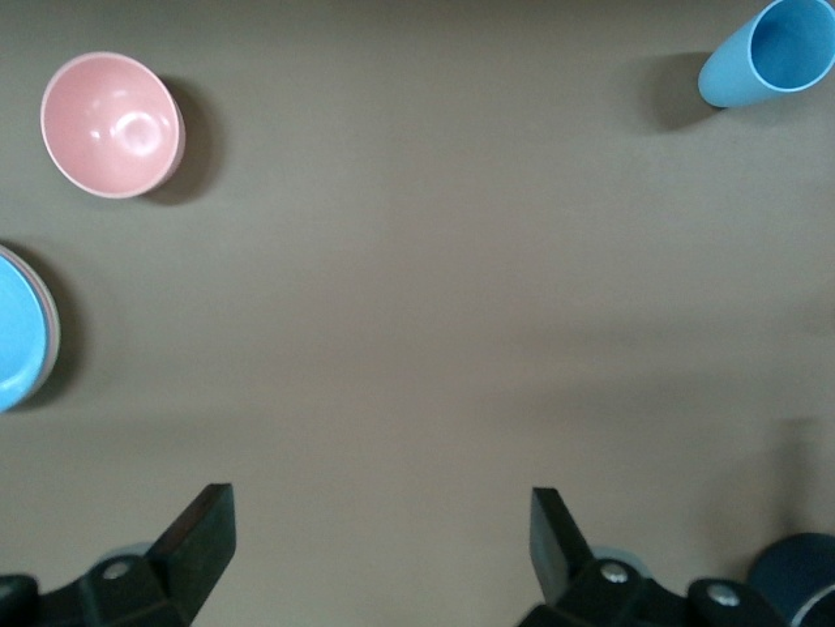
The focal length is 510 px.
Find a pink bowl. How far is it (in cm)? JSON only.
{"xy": [111, 120], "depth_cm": 52.9}
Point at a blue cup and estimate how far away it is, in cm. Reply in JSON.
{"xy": [780, 52], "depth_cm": 48.2}
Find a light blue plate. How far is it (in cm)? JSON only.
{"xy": [24, 329], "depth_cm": 56.8}
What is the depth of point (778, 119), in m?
0.535
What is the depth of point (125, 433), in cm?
59.6
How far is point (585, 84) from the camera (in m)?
0.532
